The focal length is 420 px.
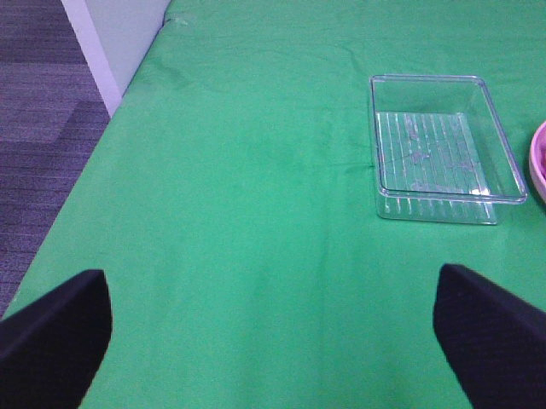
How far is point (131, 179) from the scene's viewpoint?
0.48 metres

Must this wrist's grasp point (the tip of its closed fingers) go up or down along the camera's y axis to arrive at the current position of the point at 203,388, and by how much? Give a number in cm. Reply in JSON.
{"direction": "down", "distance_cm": 12.9}

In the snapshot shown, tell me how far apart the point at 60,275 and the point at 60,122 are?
145.0cm

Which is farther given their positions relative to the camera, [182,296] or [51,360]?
[182,296]

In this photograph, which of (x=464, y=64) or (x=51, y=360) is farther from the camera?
(x=464, y=64)

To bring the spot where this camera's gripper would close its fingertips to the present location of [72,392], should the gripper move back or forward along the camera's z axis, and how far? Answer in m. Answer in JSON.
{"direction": "back", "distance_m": 0.021}

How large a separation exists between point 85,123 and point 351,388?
159.6 cm

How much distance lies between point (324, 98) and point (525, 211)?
27.2cm

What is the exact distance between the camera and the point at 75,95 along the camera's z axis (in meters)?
1.78

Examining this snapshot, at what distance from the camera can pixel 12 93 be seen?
179.7 cm

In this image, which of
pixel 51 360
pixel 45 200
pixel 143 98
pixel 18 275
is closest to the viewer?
pixel 51 360

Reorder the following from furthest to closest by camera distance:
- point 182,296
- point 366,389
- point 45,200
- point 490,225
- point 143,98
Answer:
point 45,200, point 143,98, point 490,225, point 182,296, point 366,389

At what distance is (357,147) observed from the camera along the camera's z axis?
50.6 cm

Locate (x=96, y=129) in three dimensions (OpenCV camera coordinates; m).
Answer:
(-0.673, -0.216, 1.632)

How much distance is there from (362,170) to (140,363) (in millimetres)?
298

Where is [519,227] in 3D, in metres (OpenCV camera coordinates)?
(0.248, 0.042, 0.425)

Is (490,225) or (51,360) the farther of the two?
(490,225)

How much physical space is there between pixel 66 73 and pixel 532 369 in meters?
2.10

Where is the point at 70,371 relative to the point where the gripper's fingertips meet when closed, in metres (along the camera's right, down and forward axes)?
(-0.047, 0.011, -0.022)

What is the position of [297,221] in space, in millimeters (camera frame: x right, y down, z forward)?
(27, 37, 438)

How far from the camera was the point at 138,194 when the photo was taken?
467mm

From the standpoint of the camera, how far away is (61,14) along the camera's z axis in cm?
222.2

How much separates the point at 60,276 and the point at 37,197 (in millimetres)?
1176

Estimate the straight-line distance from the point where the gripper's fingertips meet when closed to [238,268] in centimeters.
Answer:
28.9

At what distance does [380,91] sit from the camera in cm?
52.8

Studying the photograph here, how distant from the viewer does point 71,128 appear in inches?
64.70

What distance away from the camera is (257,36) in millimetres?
675
